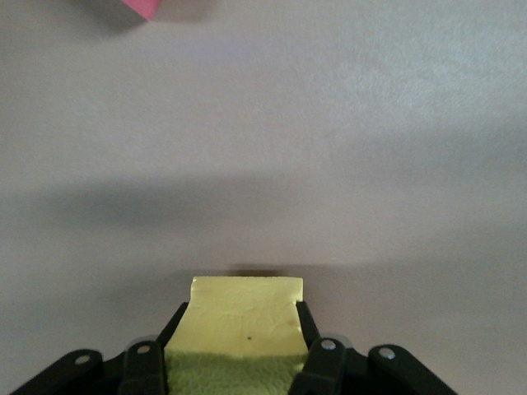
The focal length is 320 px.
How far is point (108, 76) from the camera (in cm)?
18.4
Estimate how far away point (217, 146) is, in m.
0.187
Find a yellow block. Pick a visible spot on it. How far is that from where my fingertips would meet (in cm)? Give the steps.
Where the fingertips would meet: pixel (244, 314), depth ≈ 16.4 cm
Yellow block: pixel (236, 316), depth ≈ 13.8 cm
Ahead = object depth − fingertip depth = 13.8 − 16.4 = -2.6 cm
Right of the fingertips ≈ -0.2 cm
Down from the fingertips ≈ -0.9 cm
Distance = √(ahead² + right² + down²) = √((-2.6)² + (-0.2)² + (-0.9)²) = 2.8 cm
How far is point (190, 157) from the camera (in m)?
0.189
